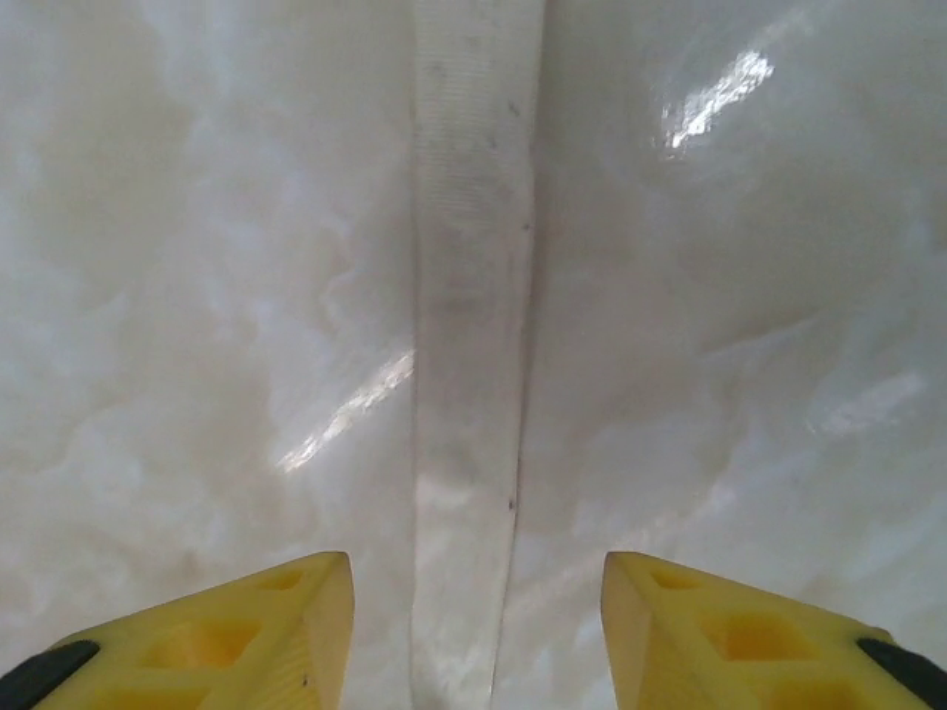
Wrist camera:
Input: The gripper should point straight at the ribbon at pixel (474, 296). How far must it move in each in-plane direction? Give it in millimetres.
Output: 0 left; 31 up
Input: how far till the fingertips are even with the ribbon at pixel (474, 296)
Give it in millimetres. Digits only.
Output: 49
